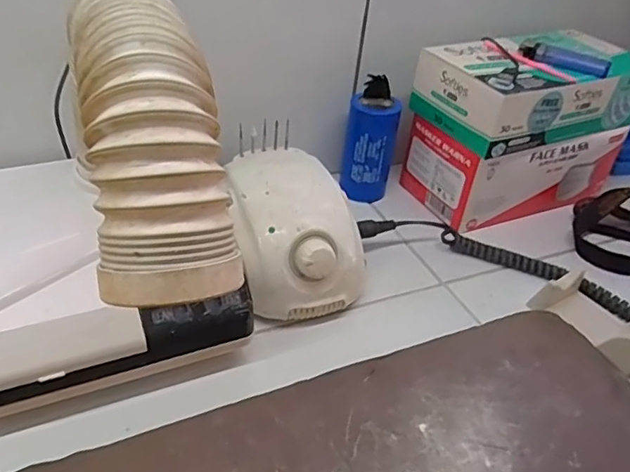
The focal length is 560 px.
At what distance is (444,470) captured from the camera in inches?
13.48

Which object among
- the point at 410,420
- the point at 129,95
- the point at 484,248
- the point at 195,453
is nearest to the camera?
the point at 129,95

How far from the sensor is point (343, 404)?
37.2cm

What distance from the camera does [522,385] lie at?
400mm

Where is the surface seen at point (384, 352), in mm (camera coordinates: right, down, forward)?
(51, 86, 414)

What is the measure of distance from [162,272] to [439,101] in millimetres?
369

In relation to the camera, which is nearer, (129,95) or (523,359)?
(129,95)

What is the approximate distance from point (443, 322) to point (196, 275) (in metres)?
0.279

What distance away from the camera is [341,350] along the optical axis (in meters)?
0.413

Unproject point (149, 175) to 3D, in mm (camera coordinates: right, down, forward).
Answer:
(-65, -24, 217)

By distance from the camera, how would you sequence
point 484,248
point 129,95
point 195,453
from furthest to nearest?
point 484,248
point 195,453
point 129,95

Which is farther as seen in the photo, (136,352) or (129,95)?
(136,352)

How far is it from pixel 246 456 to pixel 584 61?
442 mm

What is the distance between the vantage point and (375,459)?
1.128 ft

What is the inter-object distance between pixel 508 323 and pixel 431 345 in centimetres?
7.2

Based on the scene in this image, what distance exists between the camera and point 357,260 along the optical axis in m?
0.441

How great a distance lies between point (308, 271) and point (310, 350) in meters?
0.060

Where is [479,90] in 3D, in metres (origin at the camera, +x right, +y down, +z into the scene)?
(0.138, -0.123, 0.473)

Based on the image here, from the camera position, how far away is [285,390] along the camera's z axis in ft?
1.235

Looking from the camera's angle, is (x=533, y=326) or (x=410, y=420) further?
(x=533, y=326)

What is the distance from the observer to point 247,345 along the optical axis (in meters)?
0.404

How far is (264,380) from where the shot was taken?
1.257 feet

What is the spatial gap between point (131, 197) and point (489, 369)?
296mm
